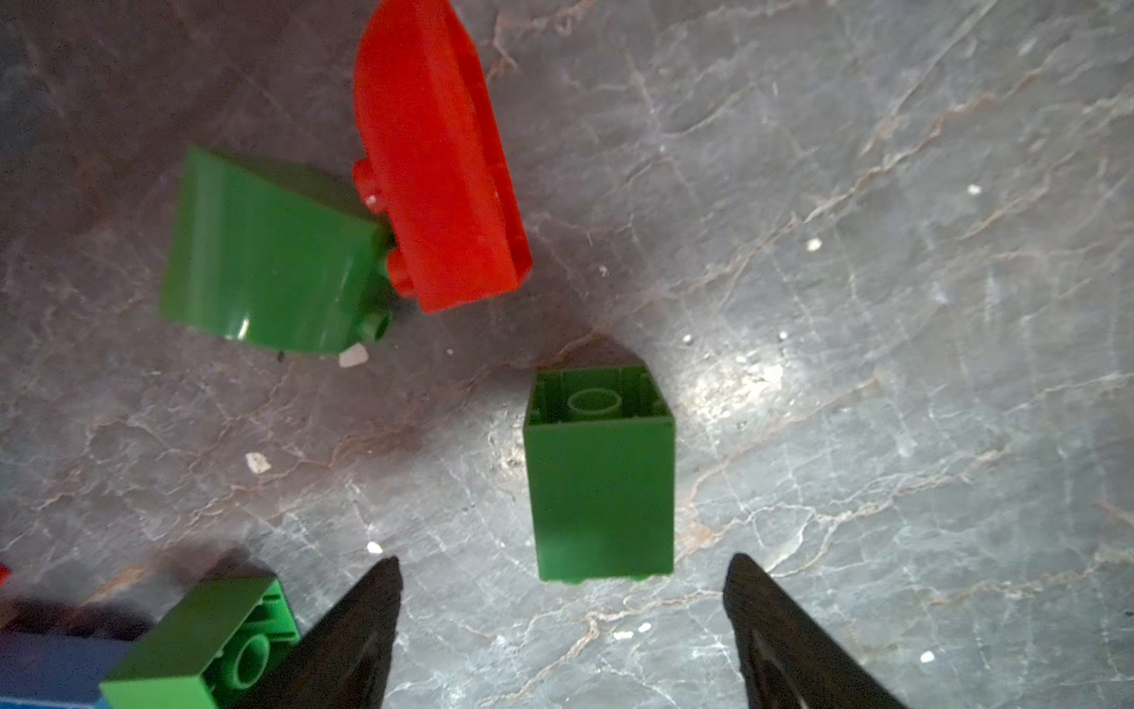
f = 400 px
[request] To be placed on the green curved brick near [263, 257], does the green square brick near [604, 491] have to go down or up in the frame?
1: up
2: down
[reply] 1
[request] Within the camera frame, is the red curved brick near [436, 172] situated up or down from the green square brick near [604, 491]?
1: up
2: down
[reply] 1
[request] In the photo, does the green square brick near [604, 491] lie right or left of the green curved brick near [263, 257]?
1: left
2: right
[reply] 2
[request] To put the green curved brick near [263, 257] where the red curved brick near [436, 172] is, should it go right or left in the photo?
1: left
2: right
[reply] 2
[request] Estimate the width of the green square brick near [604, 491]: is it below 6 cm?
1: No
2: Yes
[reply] 2
